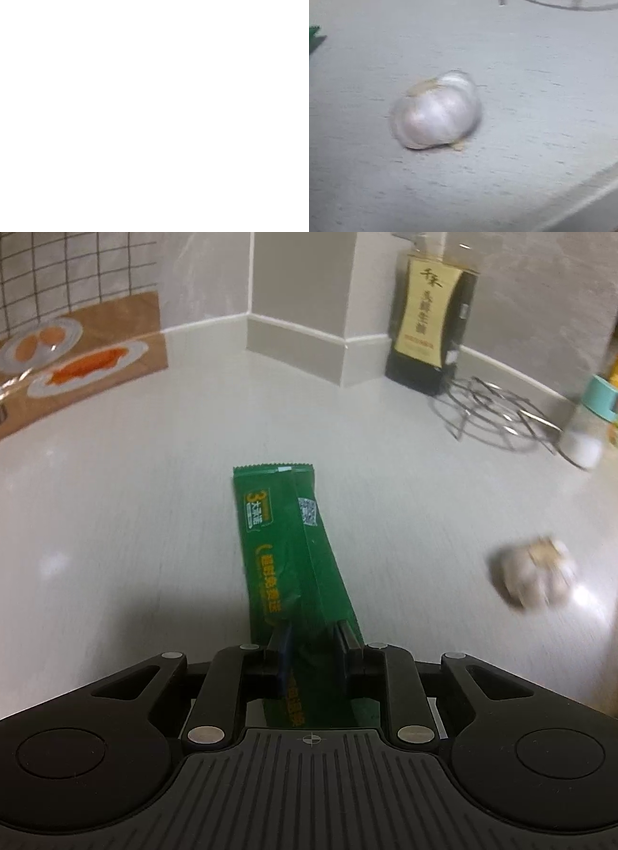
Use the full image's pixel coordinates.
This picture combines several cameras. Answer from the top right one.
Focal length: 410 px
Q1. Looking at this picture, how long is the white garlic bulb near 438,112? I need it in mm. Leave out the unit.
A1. 57

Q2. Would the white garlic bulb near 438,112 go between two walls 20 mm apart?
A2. No.

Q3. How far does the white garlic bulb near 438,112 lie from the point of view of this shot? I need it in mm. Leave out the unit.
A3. 227

